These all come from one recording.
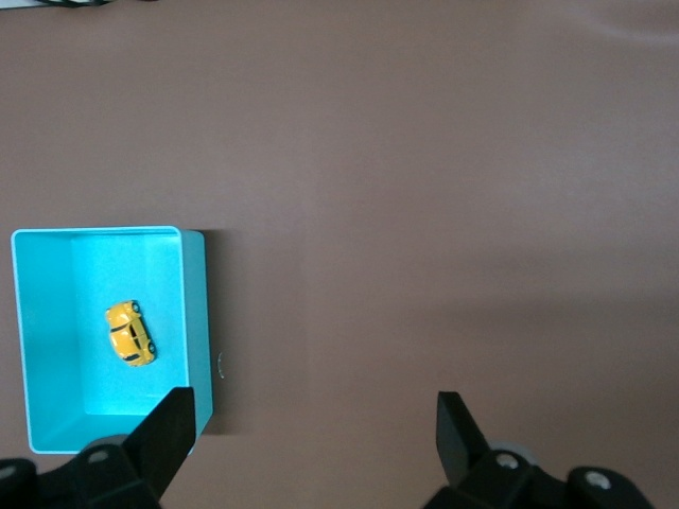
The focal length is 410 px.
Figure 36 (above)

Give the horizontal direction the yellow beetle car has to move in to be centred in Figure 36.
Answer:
right
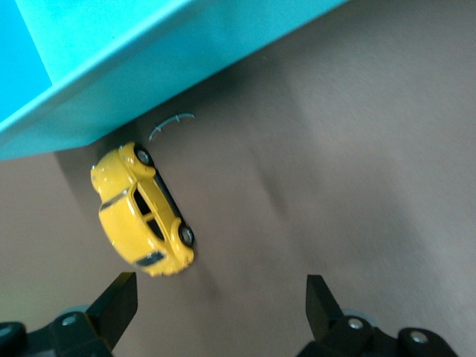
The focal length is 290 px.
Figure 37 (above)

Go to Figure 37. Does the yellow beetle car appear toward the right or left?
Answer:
left
